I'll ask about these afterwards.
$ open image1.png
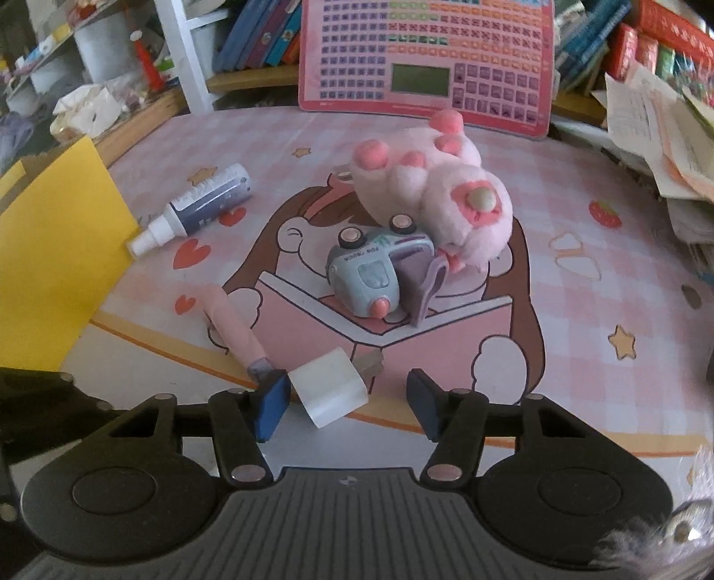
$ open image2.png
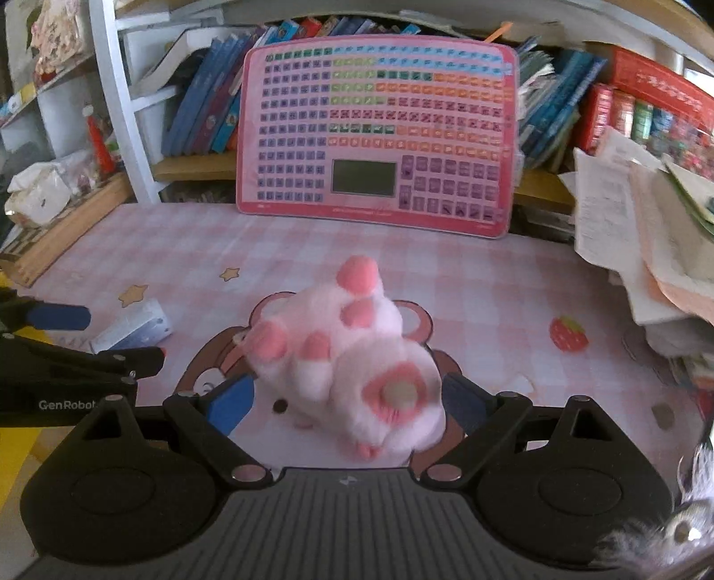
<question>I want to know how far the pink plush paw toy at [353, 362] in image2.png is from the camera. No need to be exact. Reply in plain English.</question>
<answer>The pink plush paw toy at [353, 362] in image2.png lies at roughly 15 cm from the camera.</answer>
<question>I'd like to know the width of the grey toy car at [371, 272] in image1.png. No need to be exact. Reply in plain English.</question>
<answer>The real-world width of the grey toy car at [371, 272] in image1.png is close to 6 cm.</answer>
